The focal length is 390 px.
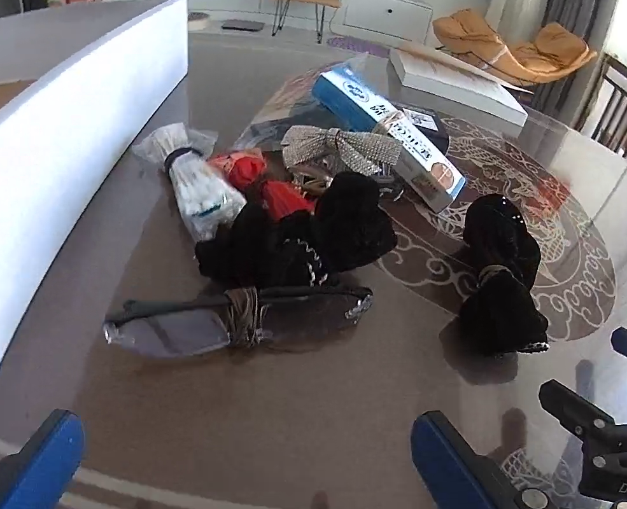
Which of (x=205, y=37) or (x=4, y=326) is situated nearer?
(x=4, y=326)

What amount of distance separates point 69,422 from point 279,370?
0.12 m

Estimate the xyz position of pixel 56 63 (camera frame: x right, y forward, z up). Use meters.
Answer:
(-0.312, 0.383, 0.262)

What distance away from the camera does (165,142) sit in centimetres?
28.6

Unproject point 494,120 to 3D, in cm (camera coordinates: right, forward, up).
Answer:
(26.5, 50.0, 19.5)

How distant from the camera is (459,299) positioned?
0.24 m

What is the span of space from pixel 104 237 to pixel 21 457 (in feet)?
0.62

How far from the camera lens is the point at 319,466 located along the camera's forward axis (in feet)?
0.52

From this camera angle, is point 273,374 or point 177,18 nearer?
point 273,374

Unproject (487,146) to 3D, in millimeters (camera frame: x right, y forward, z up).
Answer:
(210, 424, 131)

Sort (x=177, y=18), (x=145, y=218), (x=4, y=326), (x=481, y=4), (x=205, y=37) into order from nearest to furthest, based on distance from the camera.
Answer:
(x=4, y=326)
(x=145, y=218)
(x=177, y=18)
(x=205, y=37)
(x=481, y=4)

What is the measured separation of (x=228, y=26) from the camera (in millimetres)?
2432

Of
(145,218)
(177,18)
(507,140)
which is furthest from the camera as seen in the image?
(507,140)

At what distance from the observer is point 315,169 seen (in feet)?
0.90

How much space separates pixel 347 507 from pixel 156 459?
0.09 metres

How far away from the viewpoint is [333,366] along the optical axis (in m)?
0.20

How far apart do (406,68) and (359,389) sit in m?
0.47

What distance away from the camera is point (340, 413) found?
0.18 m

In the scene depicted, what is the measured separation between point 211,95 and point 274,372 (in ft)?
1.06

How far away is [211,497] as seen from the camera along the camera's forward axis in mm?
138

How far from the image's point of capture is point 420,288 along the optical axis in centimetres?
24.3

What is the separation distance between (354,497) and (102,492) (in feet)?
0.37

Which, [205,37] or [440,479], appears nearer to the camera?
[440,479]
